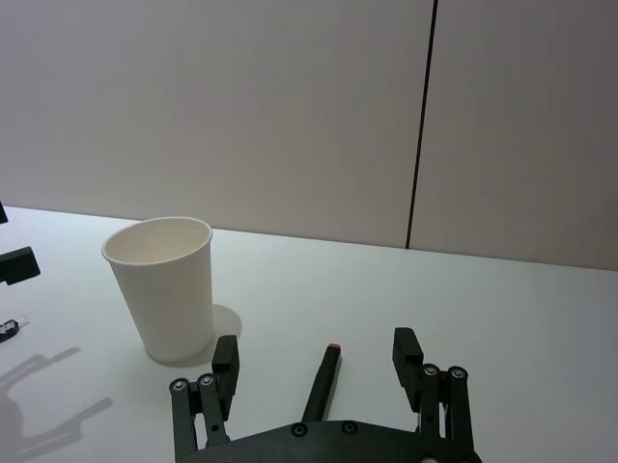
Q1. Estimate the extra distance from the camera to the point at (238, 179) compared with the point at (230, 29).
Options: 143 mm | 88 mm
A1. 88 mm

Q2. Estimate the extra distance from the camera to the point at (317, 297) compared with the point at (460, 384).
Options: 290 mm | 141 mm
A2. 290 mm

Q3. Estimate the extra distance from the camera to the point at (278, 244) compared with the point at (506, 75).
Options: 63 mm | 14 mm | 30 mm | 134 mm
A3. 134 mm

Q4. please estimate depth for the point at (216, 160)
Options: 1084 mm | 534 mm
A4. 534 mm

Q5. Determine the distance from the point at (460, 384) to the point at (506, 75).
Options: 378 mm | 566 mm | 252 mm
A5. 378 mm

Q6. What is the true 3D distance from the point at (216, 160) to the point at (278, 244)?
Options: 104 mm | 147 mm
A6. 147 mm

Q7. Please estimate how far the point at (238, 179) lies from the point at (230, 29).
Options: 44 mm | 91 mm | 190 mm | 398 mm
A7. 190 mm

